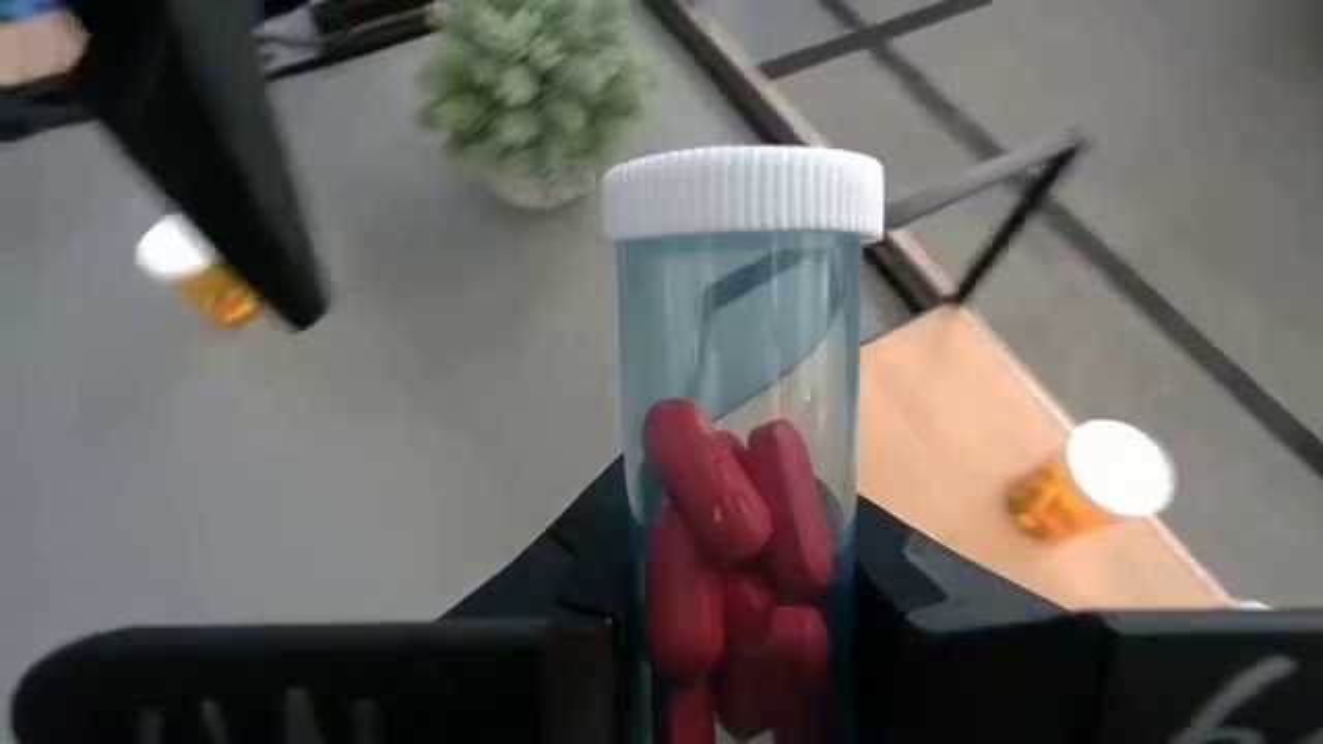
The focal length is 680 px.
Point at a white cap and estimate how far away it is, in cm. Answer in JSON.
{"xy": [705, 189], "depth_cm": 5.9}
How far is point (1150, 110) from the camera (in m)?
1.817
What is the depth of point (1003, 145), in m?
1.734
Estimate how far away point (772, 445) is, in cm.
6.3
